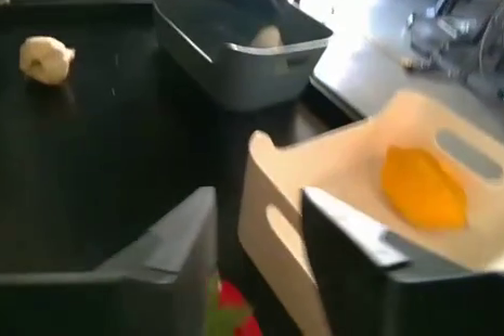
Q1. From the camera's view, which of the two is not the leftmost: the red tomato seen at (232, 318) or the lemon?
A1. The lemon.

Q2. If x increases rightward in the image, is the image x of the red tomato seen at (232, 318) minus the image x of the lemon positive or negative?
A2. Negative.

